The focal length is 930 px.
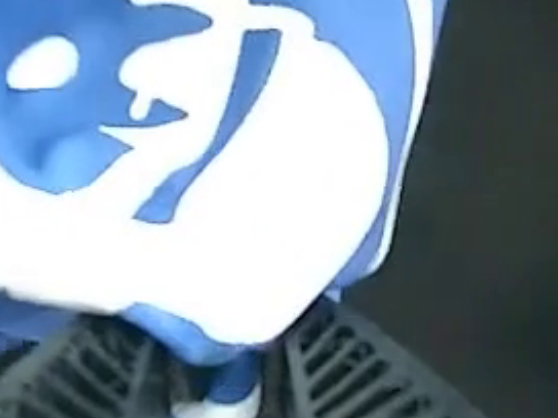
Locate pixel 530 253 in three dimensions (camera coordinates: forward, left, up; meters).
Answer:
(0.253, -0.067, -0.012)

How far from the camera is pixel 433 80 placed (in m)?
0.251

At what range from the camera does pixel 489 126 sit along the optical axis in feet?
0.827

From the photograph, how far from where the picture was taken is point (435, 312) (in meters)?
0.253

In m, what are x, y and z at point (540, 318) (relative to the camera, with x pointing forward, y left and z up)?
(0.254, -0.070, -0.029)

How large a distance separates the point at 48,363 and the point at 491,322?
0.170 metres

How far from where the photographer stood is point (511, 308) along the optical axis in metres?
0.254

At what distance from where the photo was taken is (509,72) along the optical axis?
25.2 cm

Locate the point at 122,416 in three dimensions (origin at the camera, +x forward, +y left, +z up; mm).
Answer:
(100, 17, -22)

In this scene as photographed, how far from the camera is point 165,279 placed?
11.2cm

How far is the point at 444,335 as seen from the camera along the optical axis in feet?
0.830

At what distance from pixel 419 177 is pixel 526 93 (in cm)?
3.7

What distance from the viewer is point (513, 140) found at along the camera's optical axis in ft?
0.828

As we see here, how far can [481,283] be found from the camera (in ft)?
0.830
